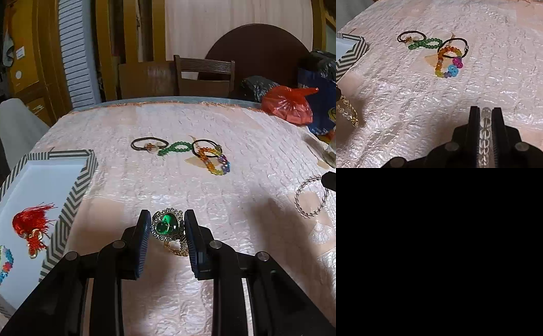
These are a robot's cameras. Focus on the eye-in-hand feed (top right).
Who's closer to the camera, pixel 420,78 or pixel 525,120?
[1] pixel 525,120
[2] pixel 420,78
1
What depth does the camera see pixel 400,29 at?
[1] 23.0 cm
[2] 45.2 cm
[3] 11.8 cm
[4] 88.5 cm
2
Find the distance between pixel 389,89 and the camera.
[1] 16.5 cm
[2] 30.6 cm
2
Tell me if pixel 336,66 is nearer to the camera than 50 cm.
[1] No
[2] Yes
2
